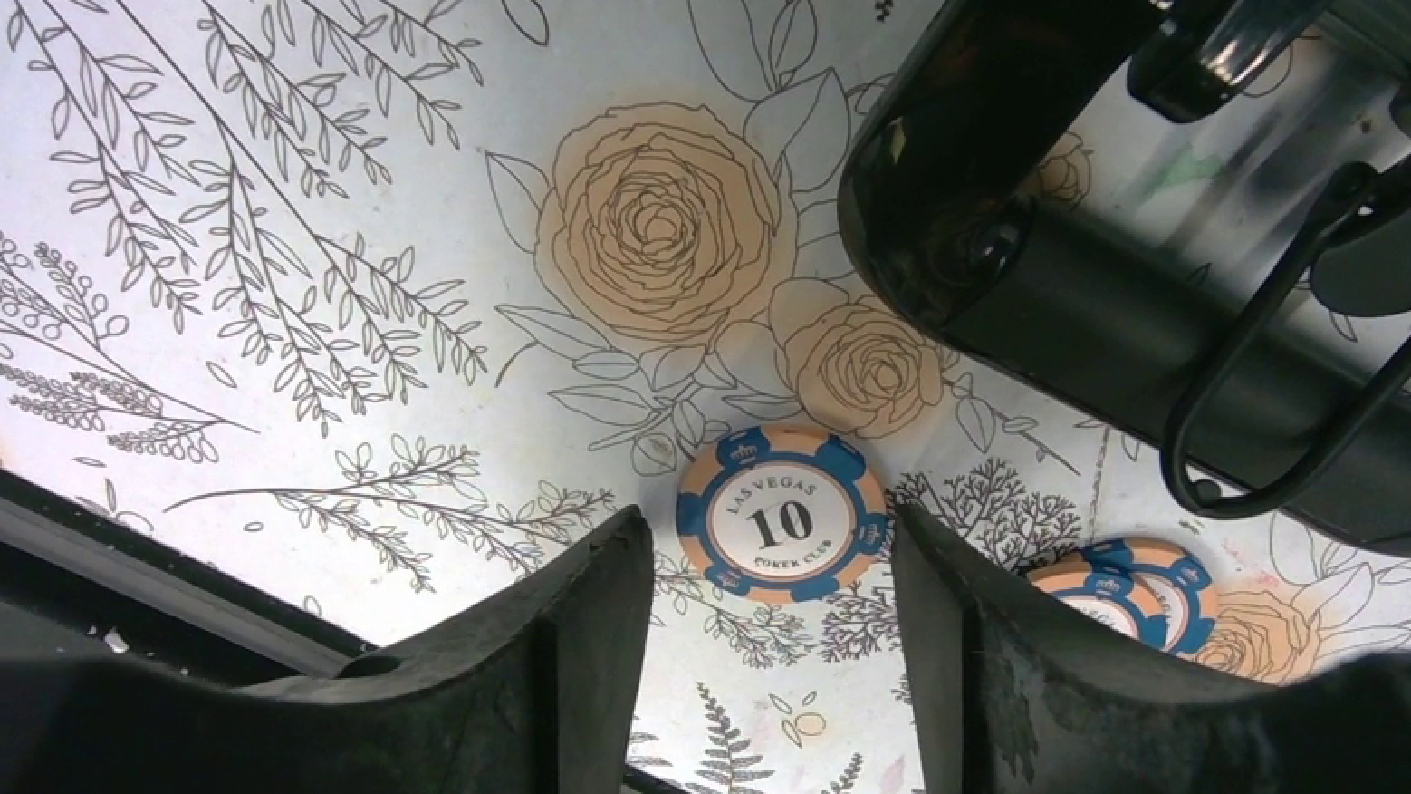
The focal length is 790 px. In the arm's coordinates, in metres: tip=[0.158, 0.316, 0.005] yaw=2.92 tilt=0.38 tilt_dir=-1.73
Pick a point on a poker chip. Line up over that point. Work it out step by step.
Poker chip: at (781, 499)
Where the gripper would land: (771, 521)
Error right in the picture ≈ 0.003 m
Error up in the picture ≈ 0.007 m
Picture right, in the arm's axes = (cos(yaw), sin(yaw)) = (cos(2.92), sin(2.92)) = (-0.976, 0.220)
Picture up, in the arm's axes = (-sin(yaw), cos(yaw)) = (-0.220, -0.976)
Move = error right × picture right + error up × picture up = 0.003 × (-0.976, 0.220) + 0.007 × (-0.220, -0.976) = (-0.004, -0.006) m
Goal = tip + move = (0.158, 0.316) + (-0.004, -0.006) = (0.154, 0.310) m
Length of the move = √((-0.004)² + (-0.006)²) = 0.007 m
Lined up already (within 0.02 m)? 0.007 < 0.02, so yes
